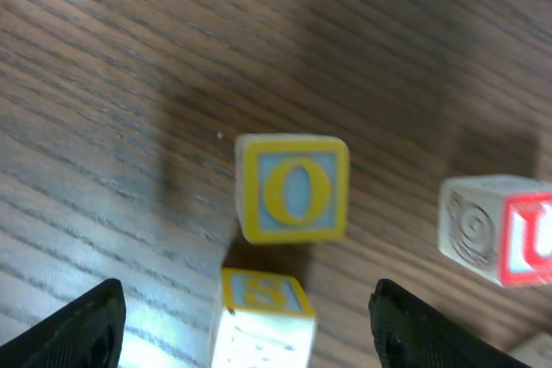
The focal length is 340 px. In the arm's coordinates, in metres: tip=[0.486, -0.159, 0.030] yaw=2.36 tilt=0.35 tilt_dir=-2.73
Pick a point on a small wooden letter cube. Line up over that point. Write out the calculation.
Small wooden letter cube: at (507, 214)
Spot straight below the gripper: (230, 256)
Offset right in the image ≈ 0.084 m
Offset up in the image ≈ 0.022 m
Image right, in the arm's axes = (cos(yaw), sin(yaw)) = (cos(2.36), sin(2.36)) = (-0.710, 0.704)
Image up, in the arm's axes = (-sin(yaw), cos(yaw)) = (-0.704, -0.710)
Move = offset right × image right + offset up × image up = 0.084 × (-0.710, 0.704) + 0.022 × (-0.704, -0.710) = (-0.075, 0.044) m
Target = tip + move = (0.486, -0.159) + (-0.075, 0.044) = (0.411, -0.115) m
Length of the move = √((-0.075)² + 0.044²) = 0.087 m
Lined up already (within 0.02 m)? 0.087 ≥ 0.02, so no
